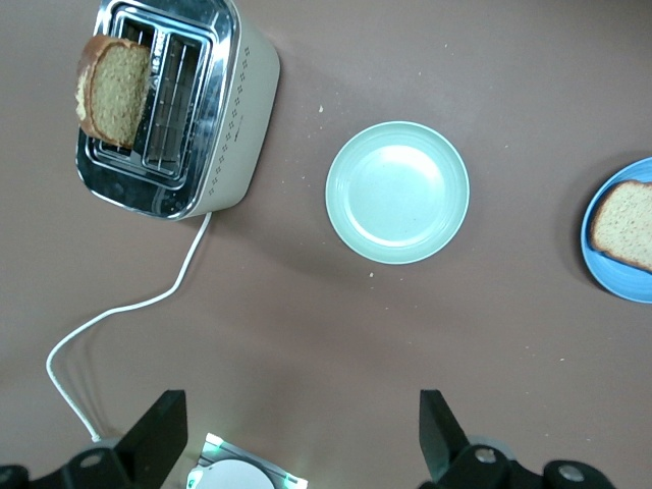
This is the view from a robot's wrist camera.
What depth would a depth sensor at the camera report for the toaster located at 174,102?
432 mm.
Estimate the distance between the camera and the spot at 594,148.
527 mm.
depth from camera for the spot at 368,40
539 mm.
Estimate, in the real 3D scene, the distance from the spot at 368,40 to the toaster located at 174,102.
277 mm.
